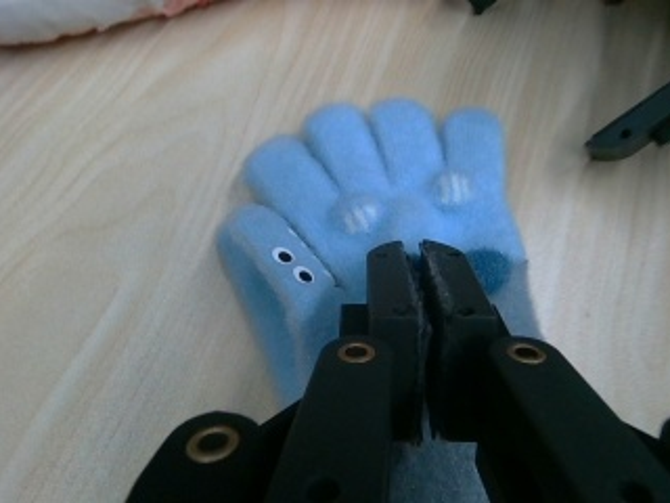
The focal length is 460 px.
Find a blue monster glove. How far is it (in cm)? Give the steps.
Pixel: (377, 181)
Edges: (228, 275), (505, 201)
Apparent span = √((505 - 228)² + (275 - 201)²) = 287 px
Real span ≈ 8.6 cm
Distance = focal length × real span / apparent span = 460 × 8.6 / 287 = 13.8 cm
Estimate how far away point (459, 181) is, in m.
0.137
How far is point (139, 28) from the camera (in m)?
0.166
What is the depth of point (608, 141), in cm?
15.1
